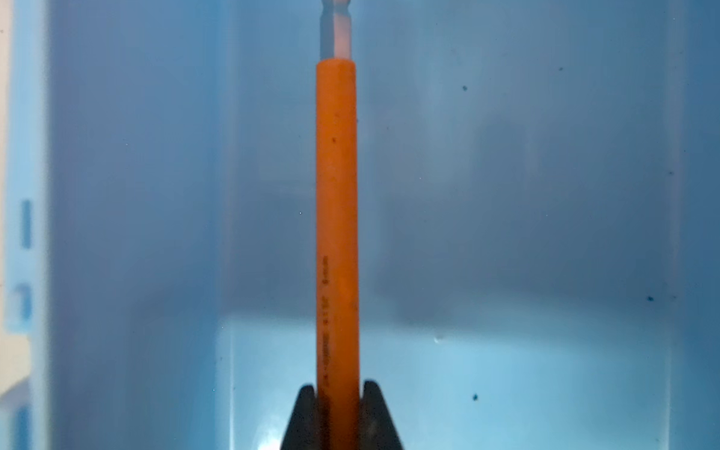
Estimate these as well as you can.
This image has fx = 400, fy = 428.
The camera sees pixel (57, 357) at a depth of 62 mm.
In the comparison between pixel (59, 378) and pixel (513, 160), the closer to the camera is pixel (59, 378).
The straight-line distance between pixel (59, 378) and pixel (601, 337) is 139 mm.
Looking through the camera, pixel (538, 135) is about 124 mm away.
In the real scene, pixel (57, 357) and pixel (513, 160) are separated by 119 mm, point to point.
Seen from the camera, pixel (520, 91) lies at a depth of 123 mm.
